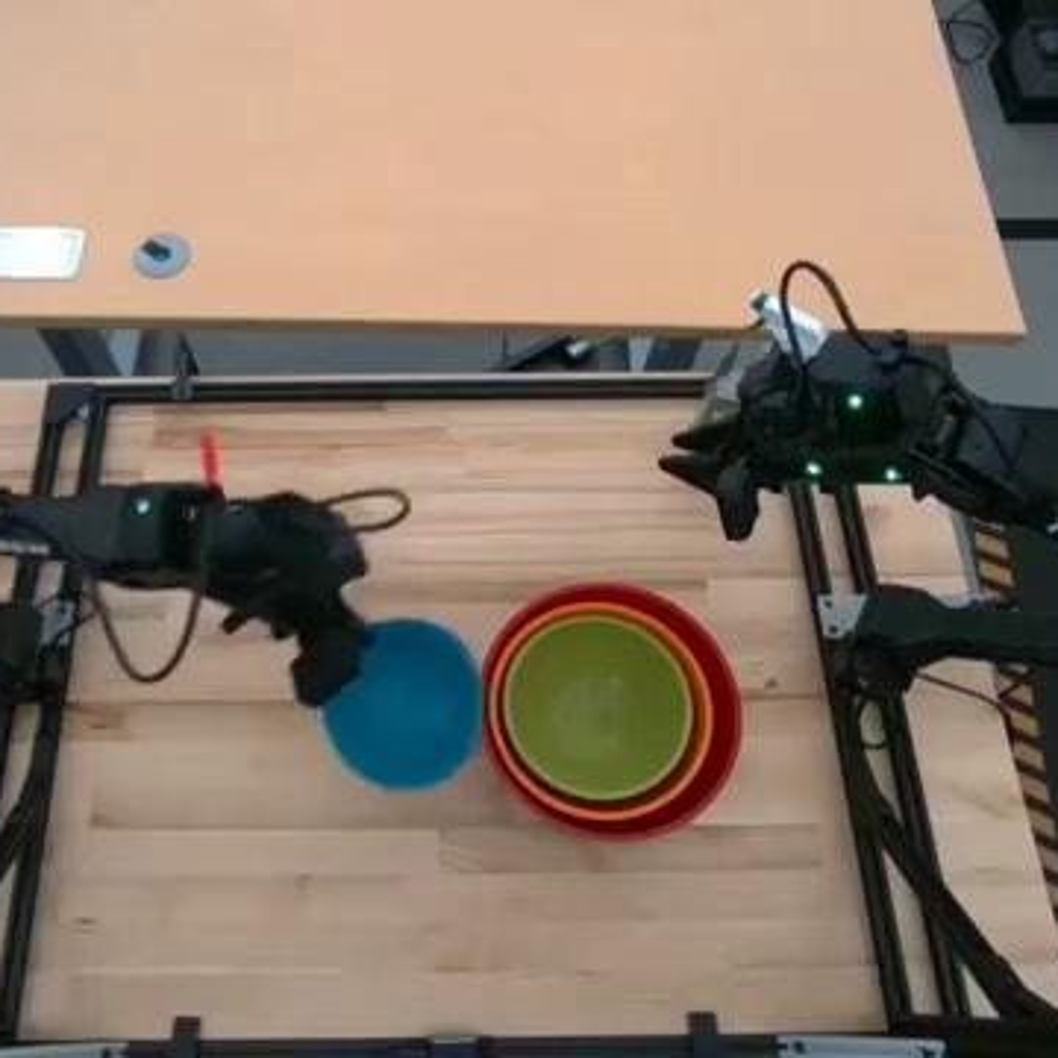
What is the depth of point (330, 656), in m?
0.743
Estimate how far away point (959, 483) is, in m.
0.671
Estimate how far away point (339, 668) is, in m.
0.742
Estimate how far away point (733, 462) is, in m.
0.748
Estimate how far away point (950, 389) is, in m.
0.700
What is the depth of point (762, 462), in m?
0.772
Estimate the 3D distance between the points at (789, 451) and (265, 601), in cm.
44.1
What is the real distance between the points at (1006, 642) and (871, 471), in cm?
24.3
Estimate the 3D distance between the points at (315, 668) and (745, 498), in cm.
36.3
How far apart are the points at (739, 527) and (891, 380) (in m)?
0.156
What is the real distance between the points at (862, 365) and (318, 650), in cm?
46.2
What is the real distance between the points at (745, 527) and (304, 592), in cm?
35.7
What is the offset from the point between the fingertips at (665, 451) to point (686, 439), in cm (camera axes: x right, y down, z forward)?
1.9, -1.1, 0.3
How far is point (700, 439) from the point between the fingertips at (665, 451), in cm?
3.3
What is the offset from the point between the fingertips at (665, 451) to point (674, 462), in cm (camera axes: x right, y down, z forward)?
0.0, 1.3, -3.1
